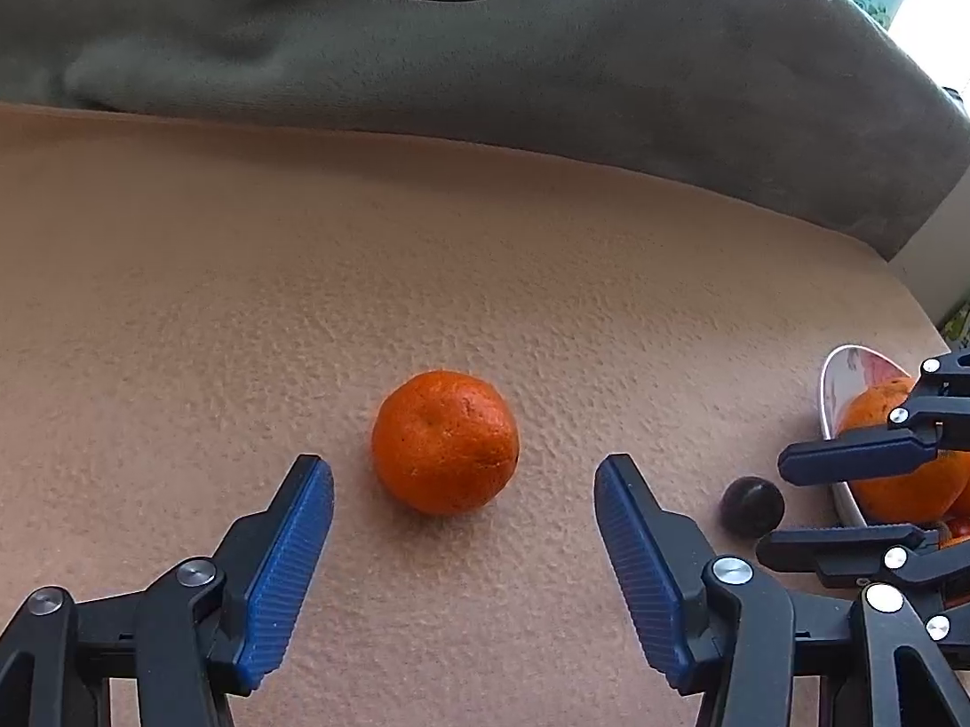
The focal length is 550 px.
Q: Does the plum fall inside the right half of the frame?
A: yes
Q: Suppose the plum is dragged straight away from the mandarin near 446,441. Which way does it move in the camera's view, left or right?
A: right
